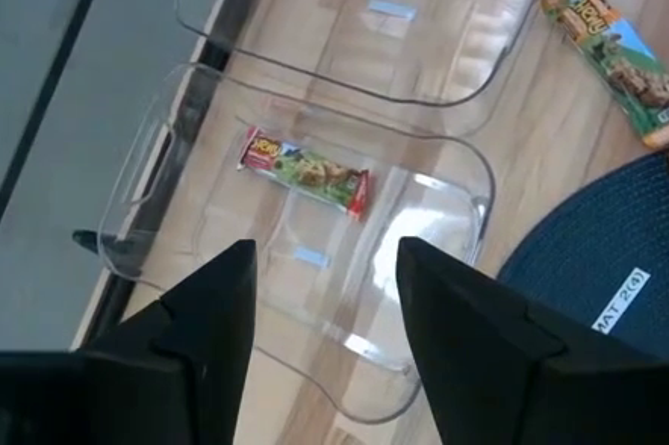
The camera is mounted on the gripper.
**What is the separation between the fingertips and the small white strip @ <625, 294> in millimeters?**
From the end effector fingertips to the small white strip @ <625, 294> it is 301 millimetres.

